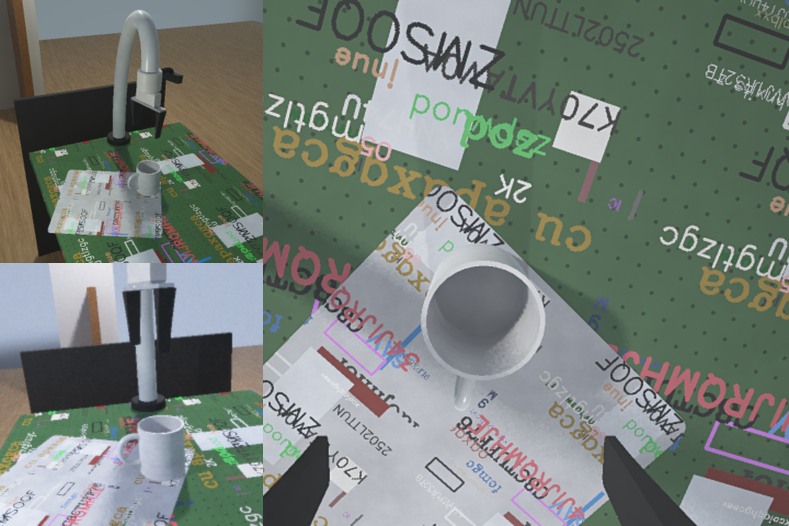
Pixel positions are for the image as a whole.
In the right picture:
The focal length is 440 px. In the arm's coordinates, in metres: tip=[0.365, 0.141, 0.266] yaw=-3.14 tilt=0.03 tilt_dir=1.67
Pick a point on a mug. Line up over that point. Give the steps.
Mug: pixel (481, 317)
Going straight down, the gripper lands at: (466, 303)
Error right in the picture ≈ 0.012 m
Error up in the picture ≈ -0.012 m
Picture right, in the arm's axes = (cos(yaw), sin(yaw)) = (cos(-3.14), sin(-3.14)) = (-1.000, -0.002)
Picture up, in the arm's axes = (-sin(yaw), cos(yaw)) = (0.002, -1.000)
Move = error right × picture right + error up × picture up = 0.012 × (-1.000, -0.002) + (-0.012) × (0.002, -1.000) = (-0.012, 0.012) m
Goal = tip + move = (0.365, 0.141) + (-0.012, 0.012) = (0.353, 0.153) m
Distance to move = √((-0.012)² + 0.012²) = 0.017 m
Lined up before the move (within 0.02 m)? 0.017 < 0.02, so yes
